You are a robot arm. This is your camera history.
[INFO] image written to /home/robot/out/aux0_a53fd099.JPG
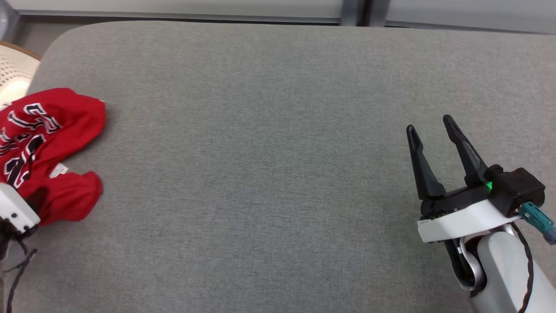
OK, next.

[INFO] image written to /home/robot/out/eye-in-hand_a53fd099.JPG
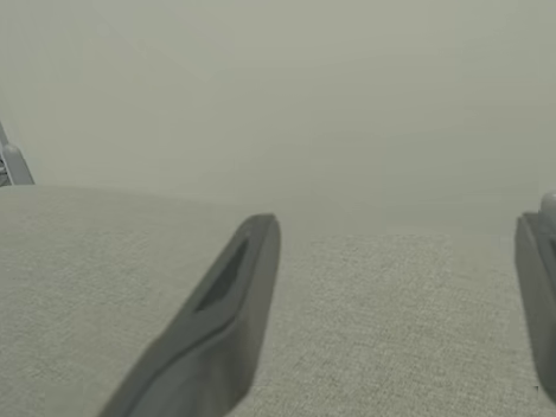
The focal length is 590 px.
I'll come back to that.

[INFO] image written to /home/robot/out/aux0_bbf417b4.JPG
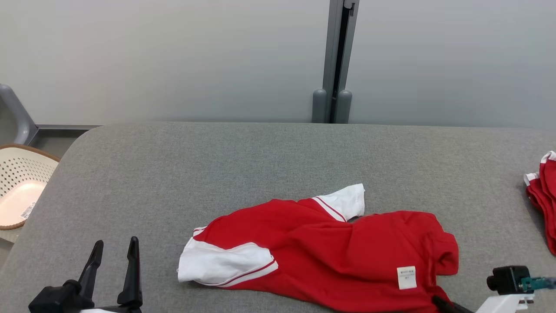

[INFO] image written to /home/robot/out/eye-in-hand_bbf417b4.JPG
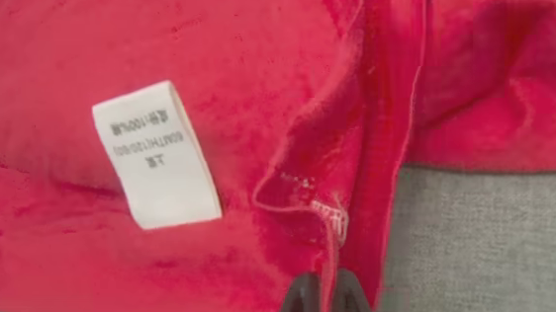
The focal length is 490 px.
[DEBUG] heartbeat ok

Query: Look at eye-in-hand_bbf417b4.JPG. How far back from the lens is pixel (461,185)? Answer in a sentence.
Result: I'd estimate 12.6 cm.
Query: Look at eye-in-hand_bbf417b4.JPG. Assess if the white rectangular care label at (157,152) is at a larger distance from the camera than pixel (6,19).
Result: No.
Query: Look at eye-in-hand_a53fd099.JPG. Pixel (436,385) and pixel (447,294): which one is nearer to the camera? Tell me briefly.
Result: Closer: pixel (436,385)
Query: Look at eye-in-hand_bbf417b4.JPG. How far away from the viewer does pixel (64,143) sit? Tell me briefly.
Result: Roughly 15.8 cm from the viewpoint.
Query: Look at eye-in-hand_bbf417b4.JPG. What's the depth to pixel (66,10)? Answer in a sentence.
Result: Pixel (66,10) sits about 17.1 cm away.
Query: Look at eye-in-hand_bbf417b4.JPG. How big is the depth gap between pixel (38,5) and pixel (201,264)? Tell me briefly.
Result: Around 4.3 cm, I think.
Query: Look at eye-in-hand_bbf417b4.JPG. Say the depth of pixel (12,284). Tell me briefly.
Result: Maybe 17.5 cm.
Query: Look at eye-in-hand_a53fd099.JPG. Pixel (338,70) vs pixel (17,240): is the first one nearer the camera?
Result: No.
